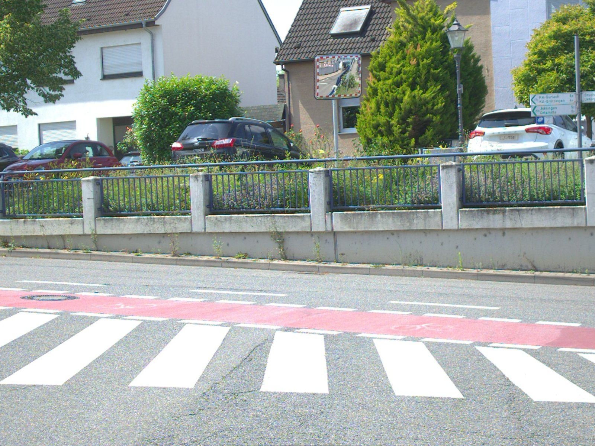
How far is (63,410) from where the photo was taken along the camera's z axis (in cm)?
859

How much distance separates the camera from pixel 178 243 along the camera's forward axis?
997 inches

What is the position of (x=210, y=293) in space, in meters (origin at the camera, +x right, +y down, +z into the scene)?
(-1.23, 0.99, 18.06)

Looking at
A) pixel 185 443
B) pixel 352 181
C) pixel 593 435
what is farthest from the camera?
pixel 352 181

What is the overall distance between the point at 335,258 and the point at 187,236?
3.21 metres

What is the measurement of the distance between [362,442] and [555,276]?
14.6 meters

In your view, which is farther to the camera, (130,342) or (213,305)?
(213,305)

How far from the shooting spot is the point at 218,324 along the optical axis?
14065 millimetres

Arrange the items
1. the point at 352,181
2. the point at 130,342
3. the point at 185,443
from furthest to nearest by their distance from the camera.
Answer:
the point at 352,181
the point at 130,342
the point at 185,443

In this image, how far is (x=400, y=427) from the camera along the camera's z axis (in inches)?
321

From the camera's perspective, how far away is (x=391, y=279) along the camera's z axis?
22057 millimetres

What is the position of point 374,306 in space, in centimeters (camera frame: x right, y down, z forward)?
(101, 109, 1669)

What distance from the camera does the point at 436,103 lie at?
38.7 m

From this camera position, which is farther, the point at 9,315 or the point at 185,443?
the point at 9,315

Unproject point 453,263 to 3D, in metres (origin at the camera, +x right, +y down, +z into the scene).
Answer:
(2.80, 0.73, 22.96)

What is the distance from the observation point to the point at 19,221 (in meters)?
27.0

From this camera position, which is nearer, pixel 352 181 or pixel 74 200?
pixel 352 181

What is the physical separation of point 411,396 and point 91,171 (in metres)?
18.1

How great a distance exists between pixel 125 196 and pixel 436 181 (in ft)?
22.2

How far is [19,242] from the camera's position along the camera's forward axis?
88.9 feet

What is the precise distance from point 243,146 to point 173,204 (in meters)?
2.91

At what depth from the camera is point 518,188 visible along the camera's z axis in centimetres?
2265

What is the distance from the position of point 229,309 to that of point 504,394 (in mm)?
6534
